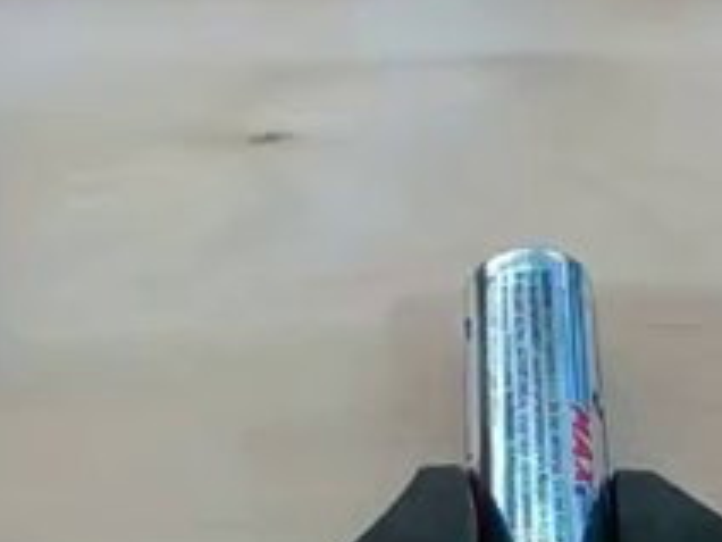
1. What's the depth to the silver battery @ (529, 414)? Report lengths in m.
0.105 metres
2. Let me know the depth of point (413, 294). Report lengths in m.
0.136 metres
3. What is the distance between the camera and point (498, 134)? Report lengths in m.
0.153 metres
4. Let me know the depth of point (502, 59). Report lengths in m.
0.163 metres
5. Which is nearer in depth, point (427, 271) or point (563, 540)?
point (563, 540)
